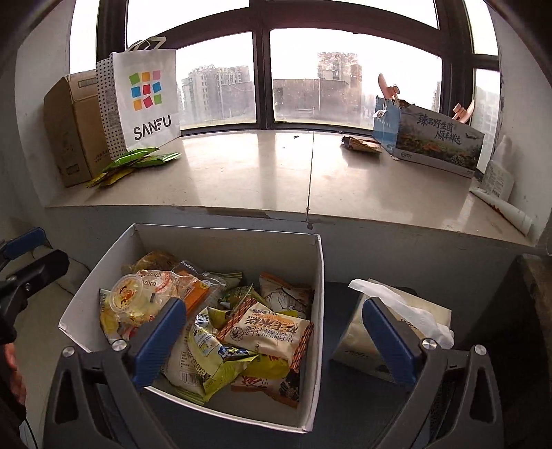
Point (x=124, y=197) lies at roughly 35.1 cm from the camera.
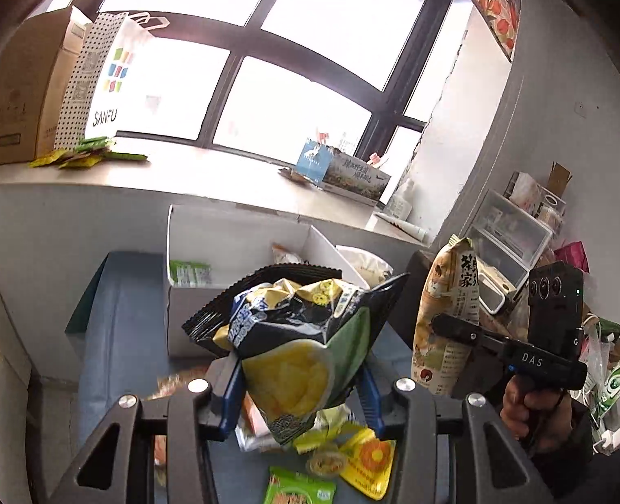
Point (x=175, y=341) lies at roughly 25.6 cm from the camera.
